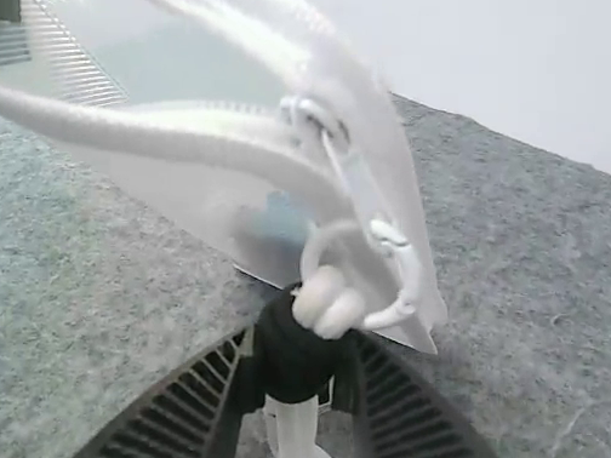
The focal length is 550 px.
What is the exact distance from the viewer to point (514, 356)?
9.64 inches

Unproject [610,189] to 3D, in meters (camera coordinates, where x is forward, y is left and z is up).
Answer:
(0.338, -0.189, 0.024)

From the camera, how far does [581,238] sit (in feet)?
1.001

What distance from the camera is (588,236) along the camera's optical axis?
0.305 meters

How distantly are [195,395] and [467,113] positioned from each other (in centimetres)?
34.5

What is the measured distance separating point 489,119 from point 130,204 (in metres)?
0.252

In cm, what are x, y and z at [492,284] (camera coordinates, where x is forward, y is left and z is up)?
(27.8, -9.6, -2.8)

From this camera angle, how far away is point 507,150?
37.1 cm

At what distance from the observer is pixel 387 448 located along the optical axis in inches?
3.50

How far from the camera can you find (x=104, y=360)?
0.244 meters

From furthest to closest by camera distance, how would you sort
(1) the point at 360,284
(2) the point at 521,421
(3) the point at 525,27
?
(3) the point at 525,27
(2) the point at 521,421
(1) the point at 360,284

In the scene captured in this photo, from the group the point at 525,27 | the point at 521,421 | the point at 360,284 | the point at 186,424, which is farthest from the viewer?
the point at 525,27

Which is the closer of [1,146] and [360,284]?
[360,284]

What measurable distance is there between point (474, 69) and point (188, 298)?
256 millimetres

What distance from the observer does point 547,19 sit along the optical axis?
1.123 feet

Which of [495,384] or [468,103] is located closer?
[495,384]

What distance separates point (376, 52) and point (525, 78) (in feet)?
0.397

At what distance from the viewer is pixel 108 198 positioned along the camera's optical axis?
0.332 metres

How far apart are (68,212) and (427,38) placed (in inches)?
10.77

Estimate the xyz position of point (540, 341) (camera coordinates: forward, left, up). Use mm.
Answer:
(251, -108, -52)

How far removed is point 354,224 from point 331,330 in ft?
0.079

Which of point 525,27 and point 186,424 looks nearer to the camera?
point 186,424

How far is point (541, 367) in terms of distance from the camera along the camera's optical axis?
240mm
